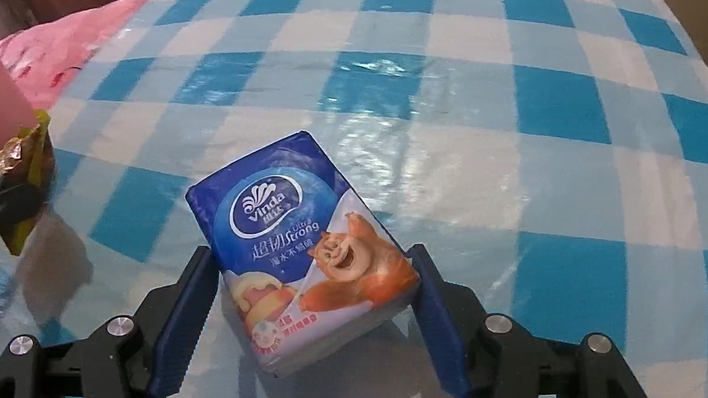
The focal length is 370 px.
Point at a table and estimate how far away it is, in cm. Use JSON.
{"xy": [490, 64], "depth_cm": 20.1}
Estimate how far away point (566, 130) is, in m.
0.160
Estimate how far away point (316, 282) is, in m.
0.099
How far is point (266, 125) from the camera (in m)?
0.209
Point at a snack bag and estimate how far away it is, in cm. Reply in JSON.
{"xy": [24, 177], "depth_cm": 14.6}
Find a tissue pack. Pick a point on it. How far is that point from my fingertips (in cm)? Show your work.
Where the fingertips would meet: at (319, 261), depth ≈ 12.9 cm
Tissue pack: at (307, 243), depth ≈ 10.7 cm
Ahead = object depth − fingertip depth = 10.7 − 12.9 = -2.2 cm
Right of the fingertips ≈ -0.4 cm
Down from the fingertips ≈ -1.2 cm
Distance = √(ahead² + right² + down²) = √((-2.2)² + (-0.4)² + (-1.2)²) = 2.5 cm
